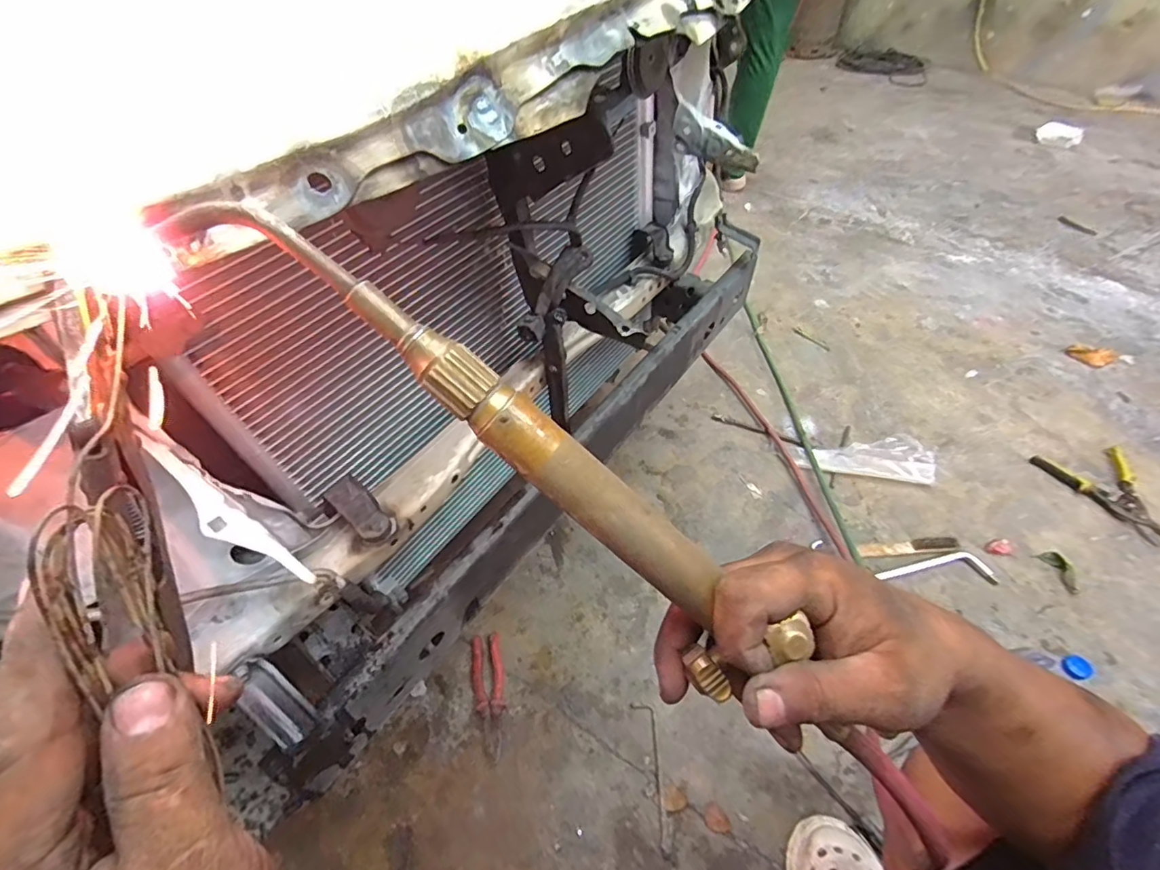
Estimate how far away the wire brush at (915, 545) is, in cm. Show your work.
Edges: (858, 551), (959, 543)
Physical span across the line of sight: about 19.4 cm
Span in pixels = sqrt((959 - 858)^2 + (551 - 543)^2) = 101 px
Focal length: about 510 px
Depth = focal length * physical span / span in pixels = 510 * 19.4 / 101 = 98.0 cm
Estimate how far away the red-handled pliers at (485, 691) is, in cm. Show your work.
Edges: (491, 633), (491, 763)
Physical span across the line of sight: about 21.9 cm
Span in pixels = 763 - 633 = 130 px
Depth = focal length * physical span / span in pixels = 510 * 21.9 / 130 = 85.9 cm
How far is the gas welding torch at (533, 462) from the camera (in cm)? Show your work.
Edges: (187, 206), (809, 660)
Physical span across the line of sight: about 33.6 cm
Span in pixels = sqrt((809 - 187)^2 + (660 - 206)^2) = 770 px
Depth = focal length * physical span / span in pixels = 510 * 33.6 / 770 = 22.3 cm
